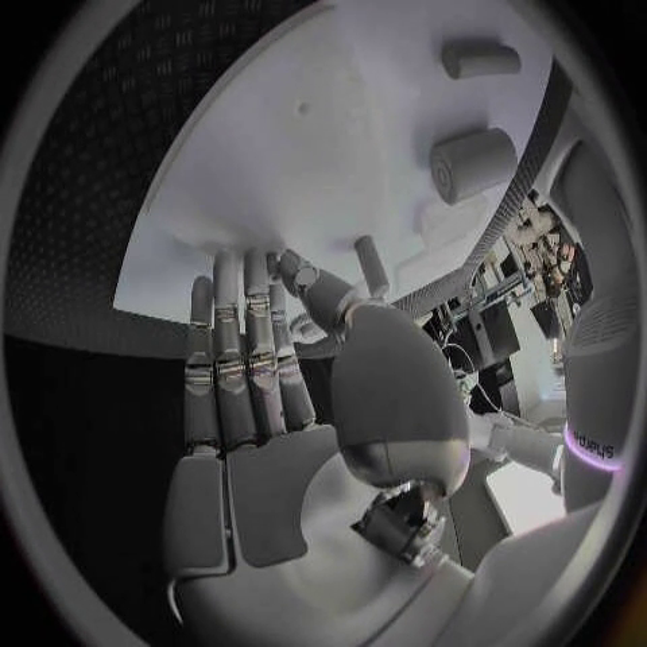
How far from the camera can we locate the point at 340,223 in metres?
0.118

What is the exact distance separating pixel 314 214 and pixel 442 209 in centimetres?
12.6

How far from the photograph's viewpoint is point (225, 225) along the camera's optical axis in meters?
0.089

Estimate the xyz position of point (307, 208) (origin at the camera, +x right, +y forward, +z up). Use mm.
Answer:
(-6, 99, 54)

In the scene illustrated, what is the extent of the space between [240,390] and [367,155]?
0.118 meters

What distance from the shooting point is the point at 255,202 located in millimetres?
84

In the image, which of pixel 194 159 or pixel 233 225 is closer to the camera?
pixel 194 159

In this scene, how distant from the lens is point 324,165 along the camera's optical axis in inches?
3.08

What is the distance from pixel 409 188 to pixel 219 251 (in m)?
0.138

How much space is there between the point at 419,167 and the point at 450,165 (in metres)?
0.027

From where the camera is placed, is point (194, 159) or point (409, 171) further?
point (409, 171)

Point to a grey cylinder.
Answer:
[472,165]

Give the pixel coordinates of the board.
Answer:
(337, 148)

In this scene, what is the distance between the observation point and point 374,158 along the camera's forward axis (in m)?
0.081

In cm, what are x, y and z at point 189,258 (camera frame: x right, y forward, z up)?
(-8.8, 10.3, 3.5)

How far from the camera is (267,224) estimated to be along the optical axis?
0.099m

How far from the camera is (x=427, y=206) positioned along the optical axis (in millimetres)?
135

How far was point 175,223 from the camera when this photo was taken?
7.2 centimetres

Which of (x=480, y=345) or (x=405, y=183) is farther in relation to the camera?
(x=480, y=345)
